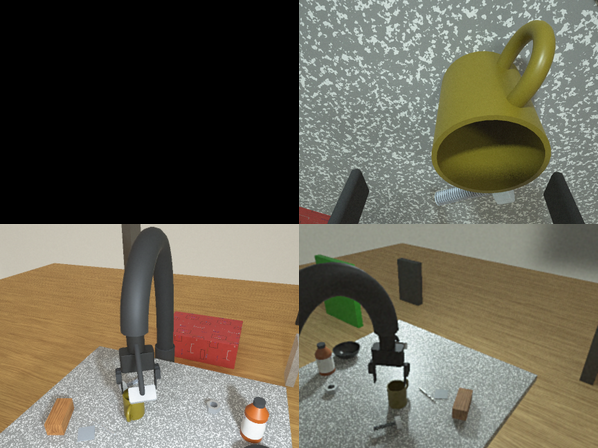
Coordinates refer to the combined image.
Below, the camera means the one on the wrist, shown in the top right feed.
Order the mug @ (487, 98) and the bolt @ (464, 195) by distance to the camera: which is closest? Comparing the mug @ (487, 98) and the bolt @ (464, 195), the smaller distance from the camera belongs to the mug.
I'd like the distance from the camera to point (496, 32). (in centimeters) The distance from the camera to point (496, 32) is 15.4 centimeters.
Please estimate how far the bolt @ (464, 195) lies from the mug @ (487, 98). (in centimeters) Going straight from the bolt @ (464, 195) to the mug @ (487, 98) covers 15.7 centimeters.
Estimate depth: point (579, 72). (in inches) Relative to the camera, point (579, 72) sits at a depth of 6.7 inches.
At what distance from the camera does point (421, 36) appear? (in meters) In camera coordinates, point (421, 36) has a depth of 0.158 meters.
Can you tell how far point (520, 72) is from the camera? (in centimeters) The range from the camera to point (520, 72) is 17.2 centimeters.
